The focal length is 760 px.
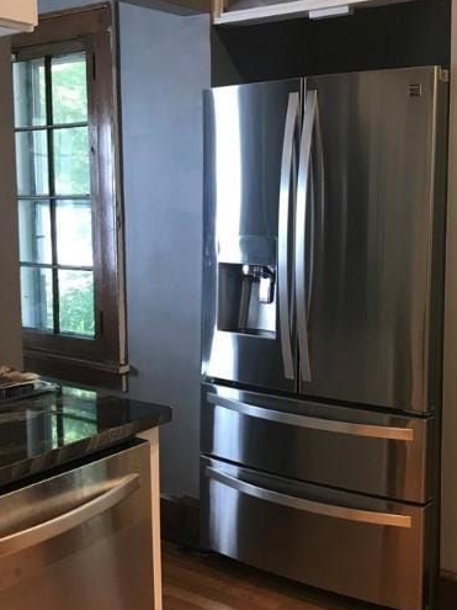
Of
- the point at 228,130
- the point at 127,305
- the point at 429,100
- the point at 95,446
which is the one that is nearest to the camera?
the point at 95,446

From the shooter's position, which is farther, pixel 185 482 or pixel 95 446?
pixel 185 482

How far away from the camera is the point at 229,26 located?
2.90 meters

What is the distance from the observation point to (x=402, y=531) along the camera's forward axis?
8.19ft

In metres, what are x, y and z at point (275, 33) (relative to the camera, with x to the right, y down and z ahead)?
(0.20, -1.15, 3.16)

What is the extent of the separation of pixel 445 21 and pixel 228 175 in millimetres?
1090

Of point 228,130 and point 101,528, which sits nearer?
point 101,528

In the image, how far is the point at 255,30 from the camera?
3058 millimetres

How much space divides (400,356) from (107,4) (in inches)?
75.2

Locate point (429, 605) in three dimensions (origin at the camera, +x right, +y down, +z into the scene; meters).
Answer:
(0.66, 0.99, 2.52)

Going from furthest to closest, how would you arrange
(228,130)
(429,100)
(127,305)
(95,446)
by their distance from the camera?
1. (127,305)
2. (228,130)
3. (429,100)
4. (95,446)

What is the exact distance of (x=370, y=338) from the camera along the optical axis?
246 centimetres

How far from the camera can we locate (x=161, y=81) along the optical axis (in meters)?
3.01

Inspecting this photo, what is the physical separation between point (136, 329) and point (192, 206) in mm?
614

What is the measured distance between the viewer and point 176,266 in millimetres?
3070

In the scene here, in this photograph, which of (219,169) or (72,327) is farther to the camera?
(72,327)

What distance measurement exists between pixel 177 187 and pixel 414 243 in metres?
1.07

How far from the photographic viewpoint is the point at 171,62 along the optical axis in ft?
9.76

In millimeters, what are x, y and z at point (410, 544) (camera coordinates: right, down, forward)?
(598, 782, 2492)

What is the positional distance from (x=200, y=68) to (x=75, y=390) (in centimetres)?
148

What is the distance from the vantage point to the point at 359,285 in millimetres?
2461

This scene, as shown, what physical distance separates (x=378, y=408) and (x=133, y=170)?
4.68ft

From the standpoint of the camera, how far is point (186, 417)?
3.13 m
